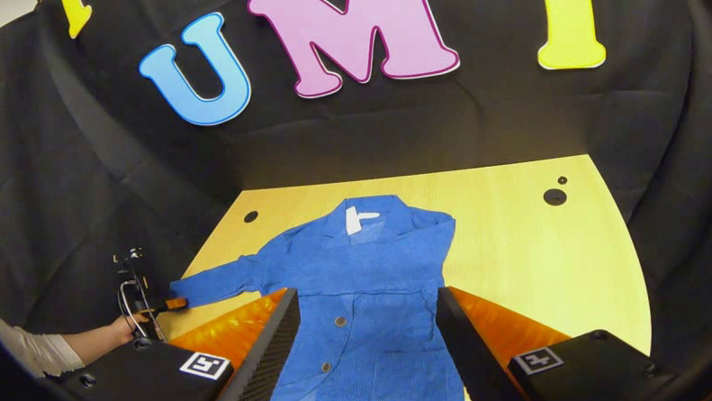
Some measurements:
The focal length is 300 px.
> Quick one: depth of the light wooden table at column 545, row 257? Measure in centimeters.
45.9 centimeters.
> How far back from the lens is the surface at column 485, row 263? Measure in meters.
0.508 meters.
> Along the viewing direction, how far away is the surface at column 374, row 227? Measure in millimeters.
680 millimeters.
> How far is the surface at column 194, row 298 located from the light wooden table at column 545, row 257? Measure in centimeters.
86.8 centimeters.
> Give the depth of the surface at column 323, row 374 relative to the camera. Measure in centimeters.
42.6 centimeters.
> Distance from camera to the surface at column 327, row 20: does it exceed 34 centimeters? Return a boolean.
True
